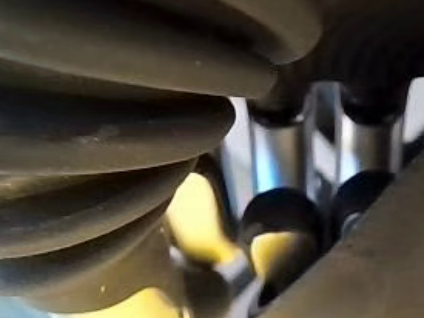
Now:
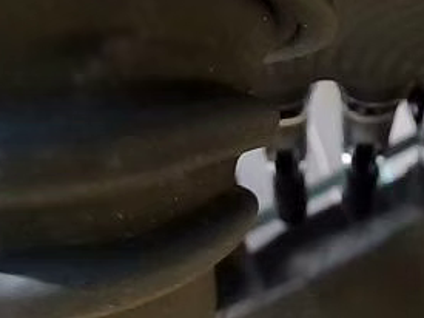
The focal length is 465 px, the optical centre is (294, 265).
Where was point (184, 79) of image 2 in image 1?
on the gripper
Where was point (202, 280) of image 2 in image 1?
on the gripper
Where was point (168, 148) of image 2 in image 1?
on the gripper
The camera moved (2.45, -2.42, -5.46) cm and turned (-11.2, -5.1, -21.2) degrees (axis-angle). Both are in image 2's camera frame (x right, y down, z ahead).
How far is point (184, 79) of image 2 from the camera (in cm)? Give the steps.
In image 1: it moves with the camera, so can't triangulate
Depth ≈ 5.3 cm
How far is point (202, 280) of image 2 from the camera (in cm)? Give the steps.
In image 1: it moves with the camera, so can't triangulate
Depth ≈ 6.9 cm
